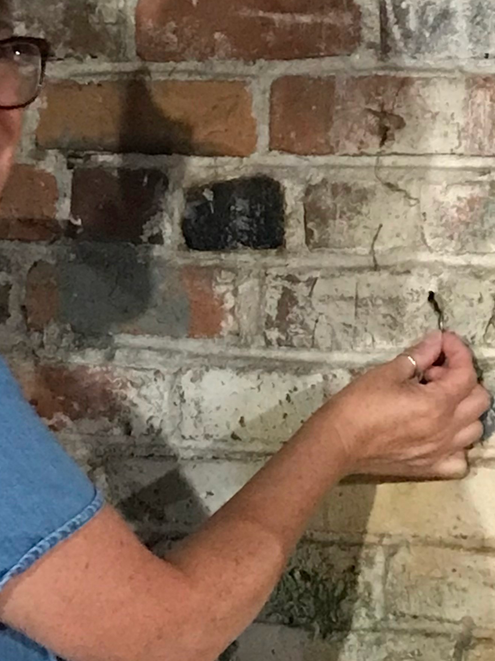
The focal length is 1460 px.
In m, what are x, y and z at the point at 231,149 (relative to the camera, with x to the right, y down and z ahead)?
(-0.01, -0.16, 1.30)

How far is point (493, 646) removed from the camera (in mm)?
1276

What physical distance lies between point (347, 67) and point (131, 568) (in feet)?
1.63

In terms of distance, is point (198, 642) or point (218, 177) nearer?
point (198, 642)

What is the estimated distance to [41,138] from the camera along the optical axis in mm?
1373

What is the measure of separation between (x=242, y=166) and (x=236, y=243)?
7 cm

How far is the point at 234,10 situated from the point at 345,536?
1.57ft

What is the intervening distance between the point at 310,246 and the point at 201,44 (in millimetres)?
204

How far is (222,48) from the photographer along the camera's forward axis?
1.29 meters

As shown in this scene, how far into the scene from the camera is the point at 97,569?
3.18 feet

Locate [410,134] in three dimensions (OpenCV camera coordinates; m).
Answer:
(0.14, -0.17, 1.24)

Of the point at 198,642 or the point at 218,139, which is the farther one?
the point at 218,139

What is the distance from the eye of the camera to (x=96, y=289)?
4.49ft

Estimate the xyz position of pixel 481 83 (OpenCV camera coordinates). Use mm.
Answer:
(197, -208, 1220)

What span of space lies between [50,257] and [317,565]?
15.0 inches

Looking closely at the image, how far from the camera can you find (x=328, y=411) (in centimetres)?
119

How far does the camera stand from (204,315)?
4.36 ft

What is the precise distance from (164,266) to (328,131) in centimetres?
20

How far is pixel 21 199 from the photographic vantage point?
1.39m

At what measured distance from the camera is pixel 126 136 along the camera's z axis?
1.34 meters

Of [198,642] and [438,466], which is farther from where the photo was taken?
[438,466]
